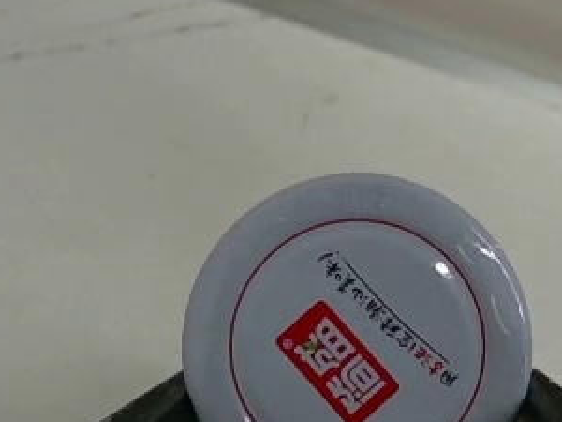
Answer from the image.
The camera sees point <310, 229> at a depth of 130 mm.
Taking depth into account, point <53, 134> and point <336, 81> are 173 mm apart.
The distance between the lens and point <283, 87> is 476 mm.
The distance of point <102, 38> from point <310, 229> is about 389 mm.
Point <336, 81> appears at a camera distance of 479 mm.
From the lens, point <102, 38> is about 486 mm away.
